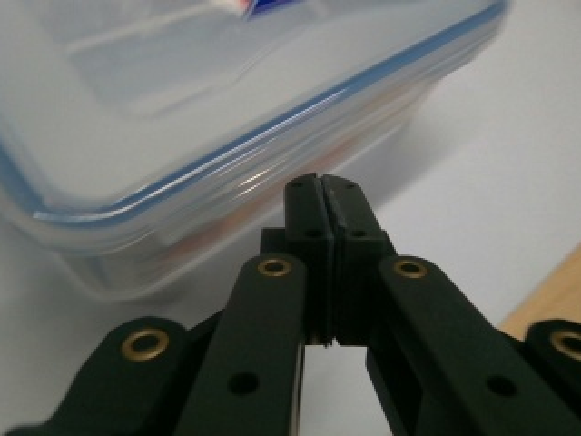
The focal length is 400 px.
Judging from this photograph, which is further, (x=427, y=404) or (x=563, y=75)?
(x=563, y=75)

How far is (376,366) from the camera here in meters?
0.081

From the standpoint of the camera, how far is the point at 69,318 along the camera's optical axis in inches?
5.82

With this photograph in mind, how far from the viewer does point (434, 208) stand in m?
0.188

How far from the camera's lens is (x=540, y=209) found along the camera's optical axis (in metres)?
0.207

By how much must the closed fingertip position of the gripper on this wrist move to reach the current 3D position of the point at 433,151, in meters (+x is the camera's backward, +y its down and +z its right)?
(-0.099, -0.030, 0.070)

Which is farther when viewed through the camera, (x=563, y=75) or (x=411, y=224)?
(x=563, y=75)

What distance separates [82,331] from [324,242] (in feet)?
0.364

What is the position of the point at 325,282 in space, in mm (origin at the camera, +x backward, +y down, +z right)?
(-87, 14, 8)

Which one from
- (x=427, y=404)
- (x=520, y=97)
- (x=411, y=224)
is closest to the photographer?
(x=427, y=404)

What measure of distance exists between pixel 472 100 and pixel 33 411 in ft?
0.848

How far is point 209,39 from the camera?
8.52 inches

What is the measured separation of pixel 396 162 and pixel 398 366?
139 mm

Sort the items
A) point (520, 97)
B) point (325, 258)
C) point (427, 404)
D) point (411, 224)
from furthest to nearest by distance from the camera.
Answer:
1. point (520, 97)
2. point (411, 224)
3. point (325, 258)
4. point (427, 404)

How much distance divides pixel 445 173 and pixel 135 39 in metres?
0.175

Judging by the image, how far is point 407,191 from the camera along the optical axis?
18.9 cm

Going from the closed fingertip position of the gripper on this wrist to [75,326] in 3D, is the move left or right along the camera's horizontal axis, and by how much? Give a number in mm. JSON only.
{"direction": "left", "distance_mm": 86}

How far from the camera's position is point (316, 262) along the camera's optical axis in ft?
0.282

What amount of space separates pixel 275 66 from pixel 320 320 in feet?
0.561

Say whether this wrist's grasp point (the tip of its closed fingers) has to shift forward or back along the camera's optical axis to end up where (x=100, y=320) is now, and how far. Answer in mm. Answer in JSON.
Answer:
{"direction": "forward", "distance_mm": 40}

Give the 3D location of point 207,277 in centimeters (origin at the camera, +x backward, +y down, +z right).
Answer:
(-17.4, 2.6, -3.6)

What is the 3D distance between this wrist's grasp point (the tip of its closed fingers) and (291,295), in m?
0.041

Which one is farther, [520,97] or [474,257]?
[520,97]

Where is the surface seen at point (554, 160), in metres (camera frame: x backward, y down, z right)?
(-0.228, -0.033, 0.154)

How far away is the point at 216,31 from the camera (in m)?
0.219

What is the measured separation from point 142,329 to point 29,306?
0.111m

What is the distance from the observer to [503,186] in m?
0.207
